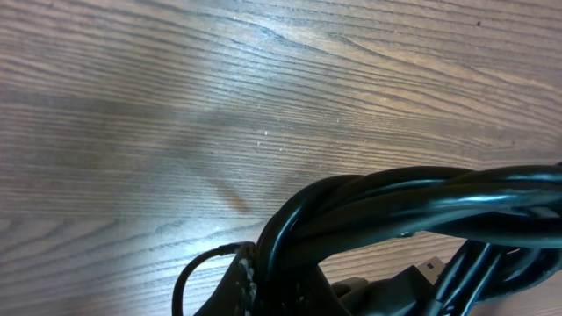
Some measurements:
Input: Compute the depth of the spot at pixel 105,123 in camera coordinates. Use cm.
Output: About 19.9cm
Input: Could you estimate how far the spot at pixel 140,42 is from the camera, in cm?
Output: About 19.0cm
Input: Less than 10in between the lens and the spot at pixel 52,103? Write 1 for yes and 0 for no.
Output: 1
